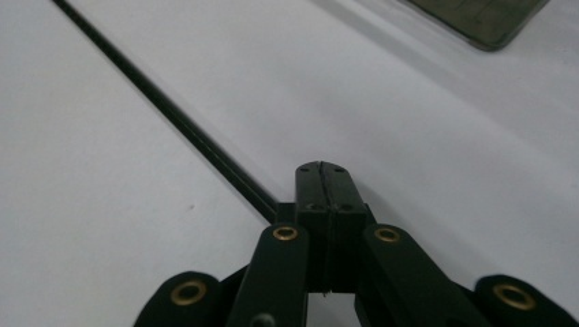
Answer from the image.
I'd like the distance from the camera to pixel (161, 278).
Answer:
104 mm.
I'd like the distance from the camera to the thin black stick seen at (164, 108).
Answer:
130 mm.
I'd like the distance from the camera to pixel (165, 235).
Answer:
109 mm.
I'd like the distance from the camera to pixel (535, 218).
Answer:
106 mm.
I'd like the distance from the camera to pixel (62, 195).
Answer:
117 mm.
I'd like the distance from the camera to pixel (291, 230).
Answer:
71 mm.
